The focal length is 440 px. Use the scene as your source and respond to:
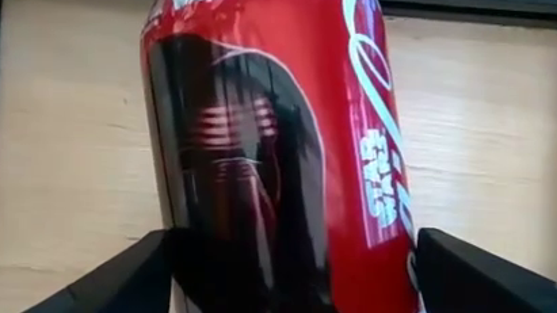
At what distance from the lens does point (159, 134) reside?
0.101 metres

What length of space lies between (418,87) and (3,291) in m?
0.157

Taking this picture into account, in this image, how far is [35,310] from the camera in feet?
0.210

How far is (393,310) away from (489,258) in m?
0.022

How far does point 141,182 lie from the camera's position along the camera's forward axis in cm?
14.6

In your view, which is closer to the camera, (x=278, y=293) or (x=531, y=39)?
(x=278, y=293)

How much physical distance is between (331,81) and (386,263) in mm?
41

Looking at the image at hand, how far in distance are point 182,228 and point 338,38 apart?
0.054m

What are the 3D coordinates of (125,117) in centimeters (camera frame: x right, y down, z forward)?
(-5.2, -1.3, 14.6)

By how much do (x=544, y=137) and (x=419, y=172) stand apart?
1.72 inches

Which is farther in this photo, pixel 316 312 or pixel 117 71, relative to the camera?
pixel 117 71

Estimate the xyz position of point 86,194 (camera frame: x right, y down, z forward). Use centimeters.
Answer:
(-6.5, 1.3, 14.4)

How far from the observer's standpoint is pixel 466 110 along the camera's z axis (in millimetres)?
153

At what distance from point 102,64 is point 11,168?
0.047 meters

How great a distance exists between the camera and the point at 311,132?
0.093 m

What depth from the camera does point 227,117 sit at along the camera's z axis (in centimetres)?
9.3

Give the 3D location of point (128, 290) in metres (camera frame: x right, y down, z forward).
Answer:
(-0.026, 0.023, 0.073)

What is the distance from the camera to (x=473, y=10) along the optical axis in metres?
0.155

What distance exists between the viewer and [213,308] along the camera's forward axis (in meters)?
0.092

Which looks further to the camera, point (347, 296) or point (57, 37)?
point (57, 37)

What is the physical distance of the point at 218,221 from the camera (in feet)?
0.302
